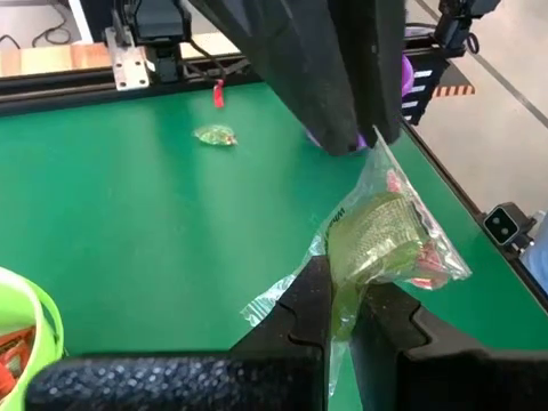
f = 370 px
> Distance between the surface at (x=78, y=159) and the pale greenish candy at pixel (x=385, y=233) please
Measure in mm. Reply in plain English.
Between the surface at (x=78, y=159) and the pale greenish candy at pixel (x=385, y=233), the distance is 545 mm.
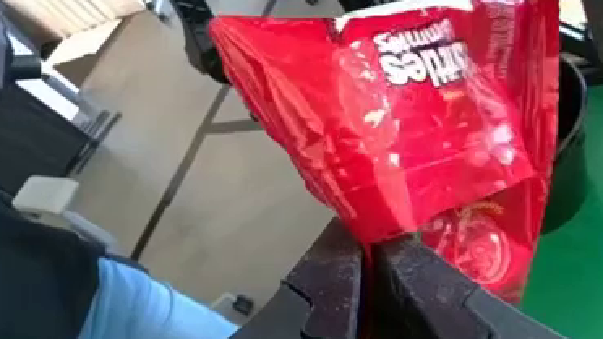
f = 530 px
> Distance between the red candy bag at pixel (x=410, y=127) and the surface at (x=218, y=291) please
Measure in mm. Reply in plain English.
Between the red candy bag at pixel (x=410, y=127) and the surface at (x=218, y=291), the distance is 1887 mm.
